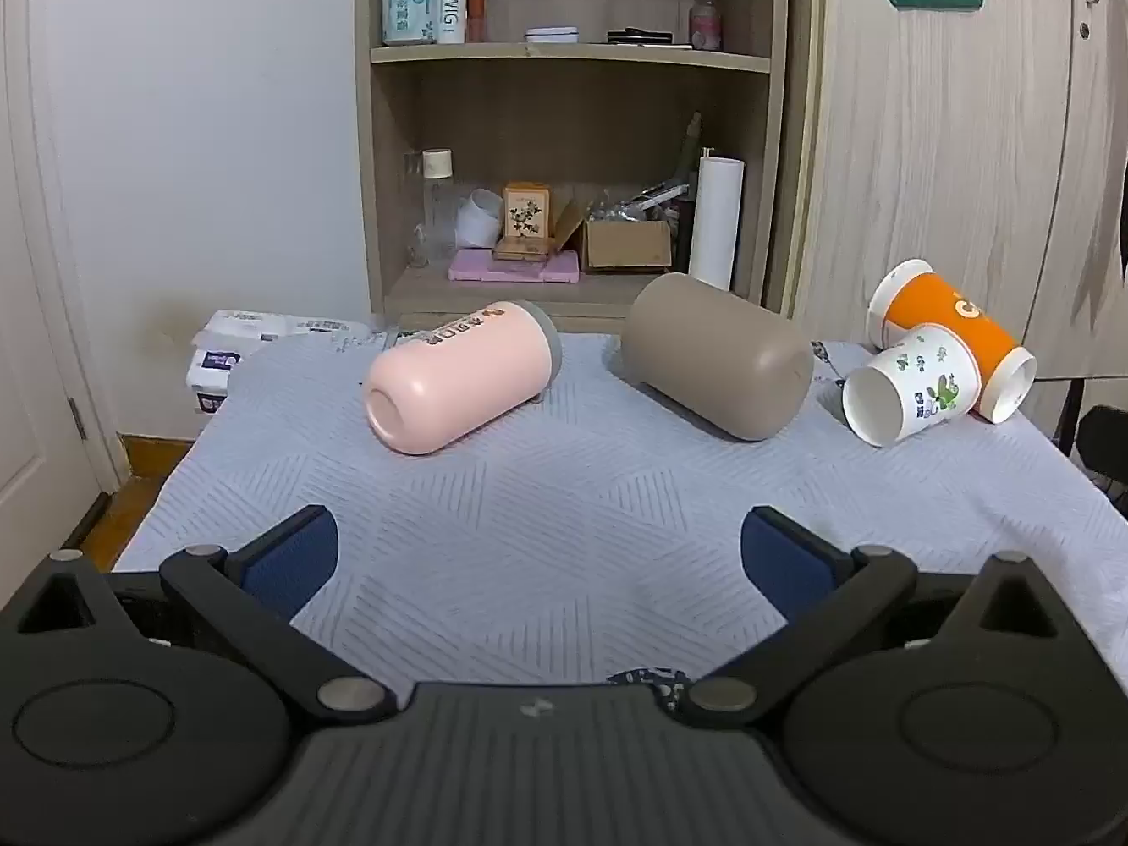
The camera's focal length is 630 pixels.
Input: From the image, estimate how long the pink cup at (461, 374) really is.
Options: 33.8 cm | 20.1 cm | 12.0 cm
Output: 12.0 cm
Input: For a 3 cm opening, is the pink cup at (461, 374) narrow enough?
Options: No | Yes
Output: No
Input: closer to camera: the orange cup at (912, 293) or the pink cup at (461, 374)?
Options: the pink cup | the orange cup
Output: the pink cup
